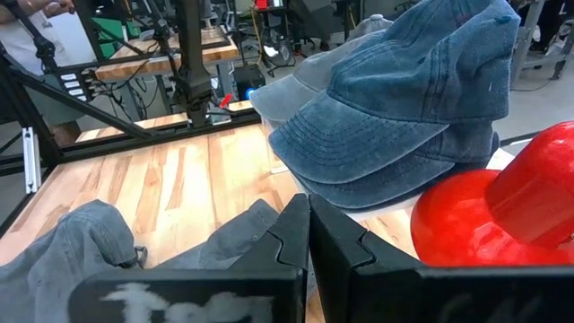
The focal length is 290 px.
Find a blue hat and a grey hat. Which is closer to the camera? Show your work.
Blue hat: at (419, 82), depth: about 22.4 cm
Grey hat: at (278, 99), depth: about 32.7 cm
Compare the depths: 22.4 < 32.7
Closer to the camera: blue hat
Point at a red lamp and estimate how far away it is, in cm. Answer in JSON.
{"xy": [493, 218], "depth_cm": 19.0}
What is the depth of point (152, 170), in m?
0.66
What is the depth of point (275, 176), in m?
0.60
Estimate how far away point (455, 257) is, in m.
0.20
